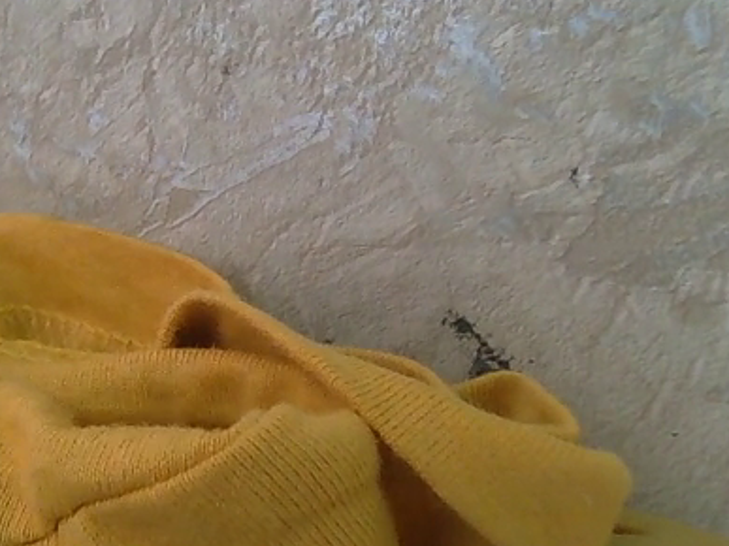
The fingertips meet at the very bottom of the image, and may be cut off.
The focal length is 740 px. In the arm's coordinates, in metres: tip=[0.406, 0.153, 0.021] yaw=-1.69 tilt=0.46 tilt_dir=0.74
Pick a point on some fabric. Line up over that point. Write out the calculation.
Fabric: at (245, 513)
Going straight down, the gripper lands at: (270, 520)
Offset right in the image ≈ 0.008 m, ignoring height (the point only appears left of the landing spot because of the viewpoint)
Offset up in the image ≈ 0.016 m
Image right, in the arm's axes = (cos(yaw), sin(yaw)) = (cos(-1.69), sin(-1.69)) = (-0.119, -0.993)
Image up, in the arm's axes = (-sin(yaw), cos(yaw)) = (0.993, -0.119)
Move = offset right × image right + offset up × image up = 0.008 × (-0.119, -0.993) + 0.016 × (0.993, -0.119) = (0.015, -0.010) m
Target = tip + move = (0.406, 0.153) + (0.015, -0.010) = (0.421, 0.143) m
Distance to move = √(0.015² + (-0.010)²) = 0.018 m
Lined up to begin with (within 0.02 m)? 0.018 < 0.02, so yes
